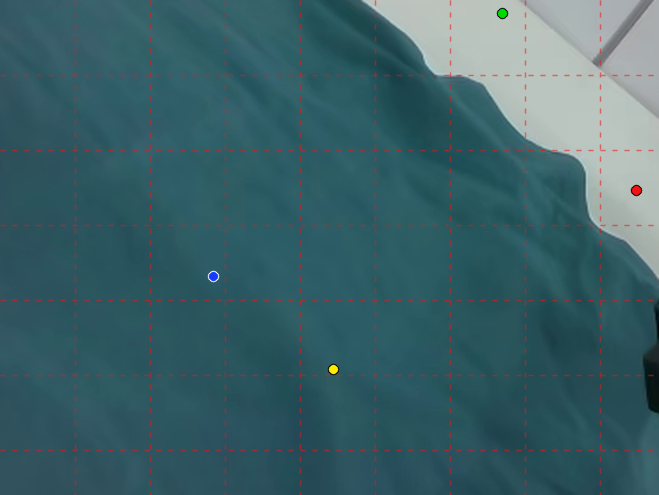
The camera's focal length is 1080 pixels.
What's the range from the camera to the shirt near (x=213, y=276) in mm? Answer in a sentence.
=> The shirt near (x=213, y=276) has a depth from the camera of 387 millimeters.
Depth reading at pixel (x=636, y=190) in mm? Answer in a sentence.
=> The distance from the camera to pixel (x=636, y=190) comes out to 674 millimeters.
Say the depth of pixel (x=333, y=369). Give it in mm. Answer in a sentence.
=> From the viewpoint of this photo, pixel (x=333, y=369) is 384 millimeters away.
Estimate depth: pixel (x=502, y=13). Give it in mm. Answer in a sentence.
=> From where the picture was taken, pixel (x=502, y=13) is about 798 millimeters away.
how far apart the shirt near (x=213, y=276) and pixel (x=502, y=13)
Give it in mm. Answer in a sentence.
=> Measured in 3D, the distance from the shirt near (x=213, y=276) to pixel (x=502, y=13) is 481 millimeters.
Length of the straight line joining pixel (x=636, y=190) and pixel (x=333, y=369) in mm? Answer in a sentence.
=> The actual distance between pixel (x=636, y=190) and pixel (x=333, y=369) is close to 357 millimeters.
